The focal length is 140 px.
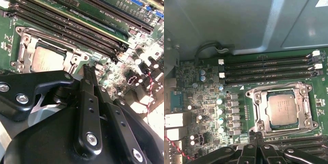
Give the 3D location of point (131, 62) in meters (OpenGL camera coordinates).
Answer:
(0.070, 0.028, -0.193)

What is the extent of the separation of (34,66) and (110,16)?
12.1cm

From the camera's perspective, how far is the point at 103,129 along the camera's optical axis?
3.28 inches

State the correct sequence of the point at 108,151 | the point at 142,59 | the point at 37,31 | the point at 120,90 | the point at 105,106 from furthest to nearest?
the point at 120,90 → the point at 142,59 → the point at 37,31 → the point at 105,106 → the point at 108,151

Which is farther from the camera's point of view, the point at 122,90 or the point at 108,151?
the point at 122,90

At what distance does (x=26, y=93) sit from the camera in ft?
0.249

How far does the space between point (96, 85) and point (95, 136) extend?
2.82 inches

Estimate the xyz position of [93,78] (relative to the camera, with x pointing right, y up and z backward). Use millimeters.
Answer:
(13, 4, -148)

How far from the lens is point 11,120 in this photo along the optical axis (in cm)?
6.9

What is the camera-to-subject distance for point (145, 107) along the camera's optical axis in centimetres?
20.6

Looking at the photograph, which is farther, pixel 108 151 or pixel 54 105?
pixel 54 105

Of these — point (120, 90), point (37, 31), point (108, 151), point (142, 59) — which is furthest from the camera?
point (120, 90)

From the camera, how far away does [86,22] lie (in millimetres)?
132

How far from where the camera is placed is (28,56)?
7.30 inches

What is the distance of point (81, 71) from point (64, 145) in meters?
0.100

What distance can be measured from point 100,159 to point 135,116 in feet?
0.185

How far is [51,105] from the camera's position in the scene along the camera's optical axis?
10.6cm

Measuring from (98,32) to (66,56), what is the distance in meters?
0.051

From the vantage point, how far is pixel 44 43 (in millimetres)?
175

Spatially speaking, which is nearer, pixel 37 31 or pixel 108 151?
pixel 108 151

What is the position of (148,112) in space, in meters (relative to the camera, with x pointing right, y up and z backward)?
(0.099, -0.045, -0.205)

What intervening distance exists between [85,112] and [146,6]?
115mm

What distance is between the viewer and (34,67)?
0.194 metres
